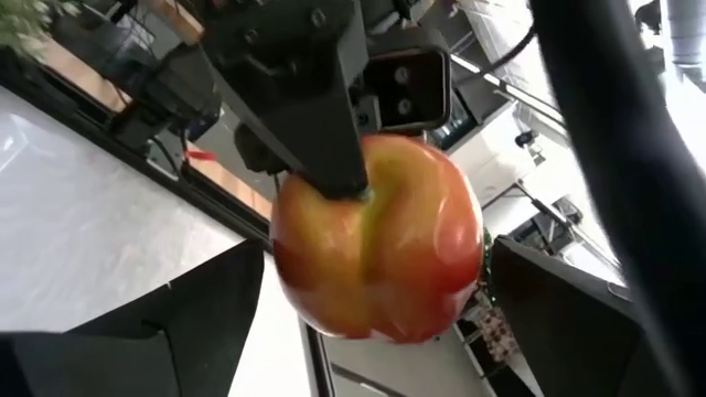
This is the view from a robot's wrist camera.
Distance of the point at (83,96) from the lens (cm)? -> 50.4 cm.
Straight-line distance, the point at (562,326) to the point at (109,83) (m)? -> 0.722 m.
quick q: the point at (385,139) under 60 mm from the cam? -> No.
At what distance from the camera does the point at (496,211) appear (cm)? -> 464.9 cm.
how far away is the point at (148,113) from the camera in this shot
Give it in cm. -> 48.7 cm.
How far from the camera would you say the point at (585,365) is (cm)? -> 7.0 cm.
